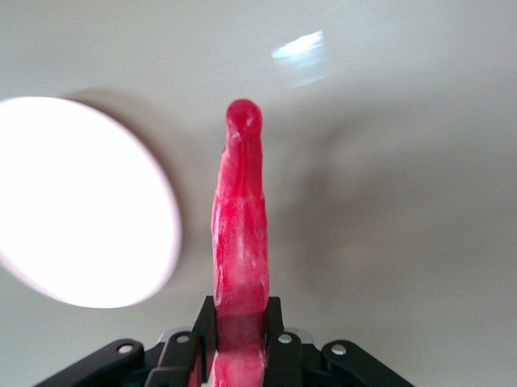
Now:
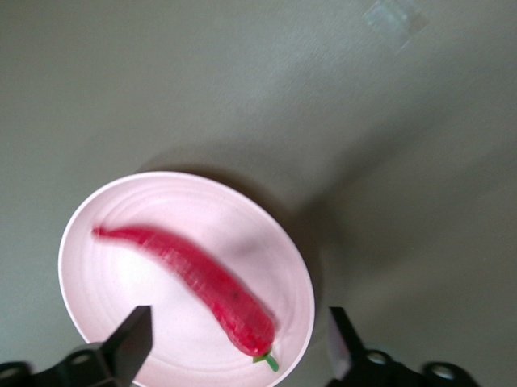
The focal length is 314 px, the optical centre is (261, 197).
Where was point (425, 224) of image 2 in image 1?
[271, 224]
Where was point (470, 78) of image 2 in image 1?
[332, 129]
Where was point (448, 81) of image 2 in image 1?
[317, 124]
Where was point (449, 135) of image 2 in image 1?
[306, 165]
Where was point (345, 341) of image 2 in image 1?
on the gripper
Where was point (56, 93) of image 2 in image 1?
out of view
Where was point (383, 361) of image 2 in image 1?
on the gripper
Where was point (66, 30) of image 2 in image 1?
out of view
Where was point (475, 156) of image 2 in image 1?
[319, 187]
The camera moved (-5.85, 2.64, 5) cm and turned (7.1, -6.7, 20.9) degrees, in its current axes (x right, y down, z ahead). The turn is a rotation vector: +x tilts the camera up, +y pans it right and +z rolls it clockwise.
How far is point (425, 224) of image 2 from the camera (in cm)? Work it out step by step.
Same point in image 1: (271, 224)
Lens distortion: small
With the camera's turn undone = (271, 224) rotated by (-7.1, 6.7, -20.9) degrees = (324, 251)
Parallax in x = 324 − 425 = -101 px
Pixels from centre = 324 − 261 = 63 px
Depth = (focal length × move right − pixels from centre × move ahead) ÷ parallax = (314 × (-5.85) − 63 × 5) ÷ (-101) = (-1836.9 − 315) ÷ (-101) = -2151.9 ÷ (-101) = 21.3 cm
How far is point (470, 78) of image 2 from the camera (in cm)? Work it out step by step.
Same point in image 1: (332, 129)
Lens distortion: small
With the camera's turn undone = (332, 129) rotated by (-7.1, 6.7, -20.9) degrees = (346, 139)
Parallax in x = 346 − 470 = -124 px
Pixels from centre = 346 − 261 = 85 px
Depth = (focal length × move right − pixels from centre × move ahead) ÷ parallax = (314 × (-5.85) − 85 × 5) ÷ (-124) = (-1836.9 − 425) ÷ (-124) = -2261.9 ÷ (-124) = 18.2 cm
